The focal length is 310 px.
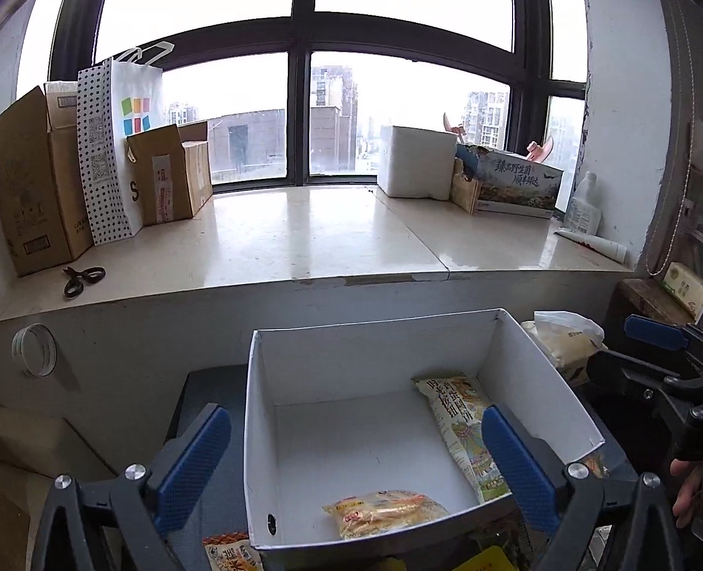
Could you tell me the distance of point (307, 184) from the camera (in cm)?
83.5

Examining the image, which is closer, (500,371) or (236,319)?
(500,371)

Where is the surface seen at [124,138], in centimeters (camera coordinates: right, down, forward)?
(-46.9, -32.1, 45.2)

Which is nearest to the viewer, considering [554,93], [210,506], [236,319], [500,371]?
[210,506]

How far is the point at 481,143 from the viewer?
0.895 meters

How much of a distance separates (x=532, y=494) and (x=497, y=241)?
20.89 inches

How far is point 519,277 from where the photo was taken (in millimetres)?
429

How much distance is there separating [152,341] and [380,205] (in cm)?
51.9

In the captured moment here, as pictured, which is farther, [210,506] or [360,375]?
[360,375]

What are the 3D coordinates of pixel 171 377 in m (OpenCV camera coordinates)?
(-0.277, 0.134, 0.393)

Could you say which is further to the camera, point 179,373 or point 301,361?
point 179,373

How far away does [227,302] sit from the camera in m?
0.357

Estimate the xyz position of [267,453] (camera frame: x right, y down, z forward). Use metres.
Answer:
(-0.079, 0.154, 0.245)

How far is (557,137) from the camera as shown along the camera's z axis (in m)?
0.739

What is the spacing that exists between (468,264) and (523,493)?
15.38 inches

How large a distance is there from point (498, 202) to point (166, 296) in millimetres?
735

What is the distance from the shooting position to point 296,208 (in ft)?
2.061

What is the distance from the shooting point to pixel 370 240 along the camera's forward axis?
47.9 centimetres

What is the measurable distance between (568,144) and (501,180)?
13.84 inches

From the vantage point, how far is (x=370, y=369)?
34.2 centimetres

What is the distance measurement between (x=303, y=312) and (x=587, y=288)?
54.0cm

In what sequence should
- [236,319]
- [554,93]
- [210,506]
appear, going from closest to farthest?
1. [210,506]
2. [236,319]
3. [554,93]

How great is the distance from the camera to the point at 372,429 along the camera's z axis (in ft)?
1.064
